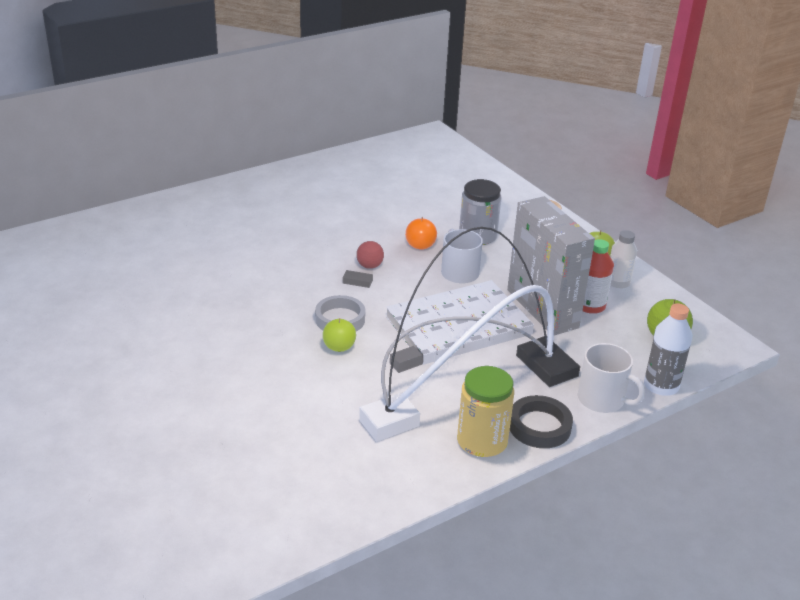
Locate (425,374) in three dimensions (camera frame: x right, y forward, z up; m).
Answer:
(0.041, 1.675, -0.120)

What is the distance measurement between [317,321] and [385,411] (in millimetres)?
302

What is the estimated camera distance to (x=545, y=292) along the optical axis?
1.80 metres

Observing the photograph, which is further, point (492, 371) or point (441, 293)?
point (441, 293)

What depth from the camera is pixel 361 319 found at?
6.368 feet

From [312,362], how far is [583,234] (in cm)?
54.0

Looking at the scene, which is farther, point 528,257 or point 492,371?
point 528,257

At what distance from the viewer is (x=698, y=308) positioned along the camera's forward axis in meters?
2.05

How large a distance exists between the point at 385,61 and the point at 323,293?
73.8cm

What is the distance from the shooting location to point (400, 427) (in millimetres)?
1712

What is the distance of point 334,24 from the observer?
116.99 inches

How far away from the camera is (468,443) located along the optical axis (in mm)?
1671

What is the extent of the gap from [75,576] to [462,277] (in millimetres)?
956

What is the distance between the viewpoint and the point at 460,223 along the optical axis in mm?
2206

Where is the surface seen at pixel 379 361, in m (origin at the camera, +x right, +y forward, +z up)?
(-0.037, 1.874, -0.111)

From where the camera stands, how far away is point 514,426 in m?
1.72

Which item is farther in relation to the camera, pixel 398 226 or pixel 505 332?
pixel 398 226
